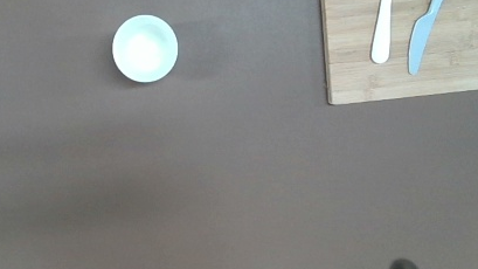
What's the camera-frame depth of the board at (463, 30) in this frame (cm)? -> Looks like 59.3 cm.
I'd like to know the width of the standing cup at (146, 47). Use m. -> 0.078 m, roughly.
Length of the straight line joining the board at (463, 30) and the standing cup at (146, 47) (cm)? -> They're about 41.8 cm apart.
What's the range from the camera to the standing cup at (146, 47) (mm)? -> Depth: 554 mm.
